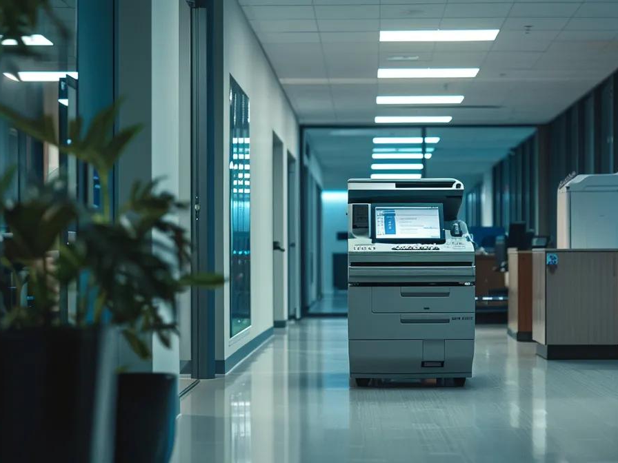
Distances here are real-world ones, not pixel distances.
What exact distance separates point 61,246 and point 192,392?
3.33 metres

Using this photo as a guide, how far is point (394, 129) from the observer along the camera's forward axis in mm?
14802

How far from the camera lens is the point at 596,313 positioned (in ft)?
24.5

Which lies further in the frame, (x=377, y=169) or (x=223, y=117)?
(x=377, y=169)

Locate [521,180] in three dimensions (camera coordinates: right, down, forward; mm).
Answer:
(3390, -824, 16086)

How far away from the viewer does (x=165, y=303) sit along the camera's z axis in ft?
6.84

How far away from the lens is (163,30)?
4.96 metres

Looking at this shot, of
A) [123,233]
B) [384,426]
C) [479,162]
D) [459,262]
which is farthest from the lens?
[479,162]

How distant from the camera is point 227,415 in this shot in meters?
4.90

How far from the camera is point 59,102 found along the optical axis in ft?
12.9

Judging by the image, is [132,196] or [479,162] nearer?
[132,196]

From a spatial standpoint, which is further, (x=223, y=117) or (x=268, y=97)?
(x=268, y=97)

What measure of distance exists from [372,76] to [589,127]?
2932mm

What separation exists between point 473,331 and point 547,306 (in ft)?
6.01

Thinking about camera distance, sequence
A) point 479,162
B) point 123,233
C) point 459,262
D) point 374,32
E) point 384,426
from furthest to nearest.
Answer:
1. point 479,162
2. point 374,32
3. point 459,262
4. point 384,426
5. point 123,233

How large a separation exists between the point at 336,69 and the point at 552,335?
4.22m

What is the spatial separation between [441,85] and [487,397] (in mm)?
6430

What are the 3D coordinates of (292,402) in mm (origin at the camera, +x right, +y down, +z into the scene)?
(-86, 894, 5375)

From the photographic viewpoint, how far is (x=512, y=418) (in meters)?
4.70

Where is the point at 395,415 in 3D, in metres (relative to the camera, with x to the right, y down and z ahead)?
(0.42, 0.89, 4.89)

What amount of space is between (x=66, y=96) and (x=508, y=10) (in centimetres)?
473

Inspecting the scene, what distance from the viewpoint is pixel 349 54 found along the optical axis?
977 cm

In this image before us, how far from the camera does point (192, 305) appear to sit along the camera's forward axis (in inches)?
254
